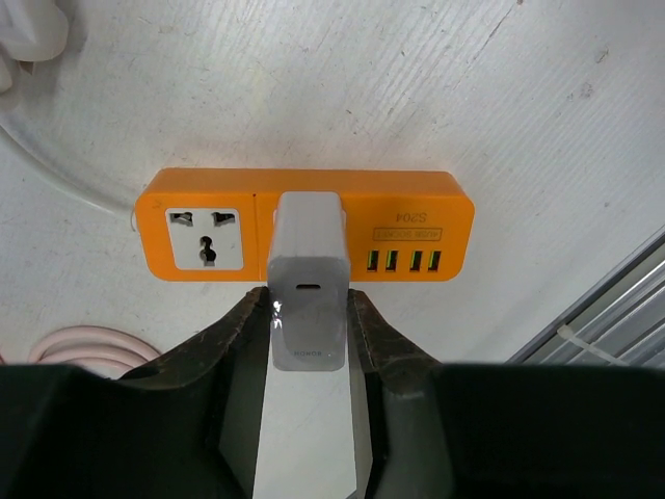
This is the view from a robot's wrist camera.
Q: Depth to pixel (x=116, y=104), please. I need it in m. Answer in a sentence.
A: The camera sees pixel (x=116, y=104) at a depth of 0.190 m.
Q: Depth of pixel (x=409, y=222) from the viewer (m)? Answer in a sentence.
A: From the viewpoint of this photo, pixel (x=409, y=222) is 0.194 m away.
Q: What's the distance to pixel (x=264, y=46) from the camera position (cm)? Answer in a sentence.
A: The distance between the lens and pixel (x=264, y=46) is 17.9 cm.
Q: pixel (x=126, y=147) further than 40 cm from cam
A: Nope.
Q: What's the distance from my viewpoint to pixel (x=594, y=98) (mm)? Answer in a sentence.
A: The estimated depth of pixel (x=594, y=98) from the camera is 195 mm.
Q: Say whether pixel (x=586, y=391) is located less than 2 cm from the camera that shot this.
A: Nope.
